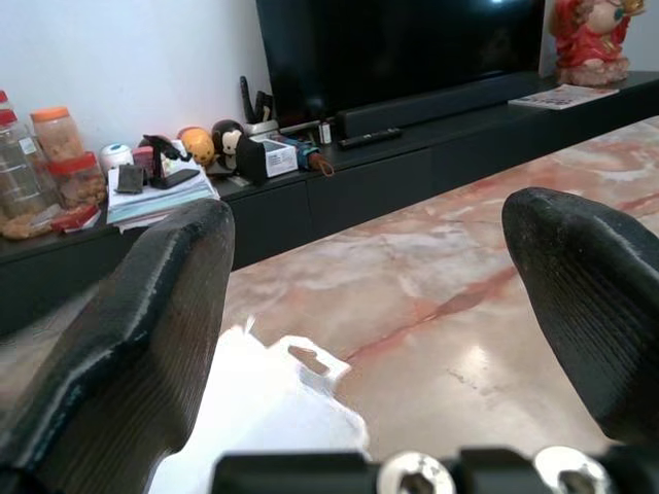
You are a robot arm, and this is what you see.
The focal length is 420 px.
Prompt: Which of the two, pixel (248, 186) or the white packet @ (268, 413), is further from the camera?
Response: pixel (248, 186)

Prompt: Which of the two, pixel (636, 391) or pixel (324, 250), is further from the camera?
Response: pixel (324, 250)

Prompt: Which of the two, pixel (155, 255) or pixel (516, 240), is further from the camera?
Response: pixel (516, 240)

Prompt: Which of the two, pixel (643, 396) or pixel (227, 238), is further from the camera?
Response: pixel (227, 238)

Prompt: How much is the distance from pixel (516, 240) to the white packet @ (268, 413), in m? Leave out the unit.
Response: 0.146

